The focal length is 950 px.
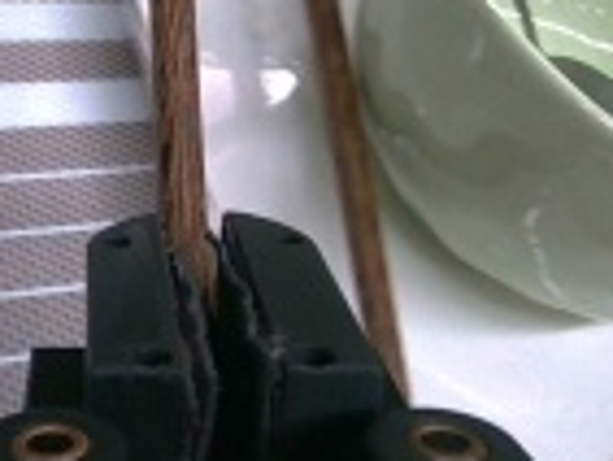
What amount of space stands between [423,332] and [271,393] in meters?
0.124

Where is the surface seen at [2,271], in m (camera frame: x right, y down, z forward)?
(-0.056, 0.008, 0.168)

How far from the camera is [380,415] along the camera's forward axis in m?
0.080

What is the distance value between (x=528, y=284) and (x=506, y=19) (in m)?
0.061

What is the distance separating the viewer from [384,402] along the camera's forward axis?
81 mm

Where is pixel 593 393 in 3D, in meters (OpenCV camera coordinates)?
(0.058, 0.034, 0.212)

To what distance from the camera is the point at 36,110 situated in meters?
0.190

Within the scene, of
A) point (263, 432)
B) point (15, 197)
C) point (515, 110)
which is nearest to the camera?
point (263, 432)

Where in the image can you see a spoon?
(593, 93)

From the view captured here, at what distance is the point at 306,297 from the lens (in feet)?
0.298

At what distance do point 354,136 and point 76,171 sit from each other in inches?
2.34

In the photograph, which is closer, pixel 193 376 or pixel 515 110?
pixel 193 376

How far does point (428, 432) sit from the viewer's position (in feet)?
0.251

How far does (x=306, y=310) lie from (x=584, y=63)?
167 mm

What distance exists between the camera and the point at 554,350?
213 millimetres

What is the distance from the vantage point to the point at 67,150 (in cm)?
18.9

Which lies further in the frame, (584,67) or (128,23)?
(584,67)

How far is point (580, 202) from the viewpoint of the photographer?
6.38 inches
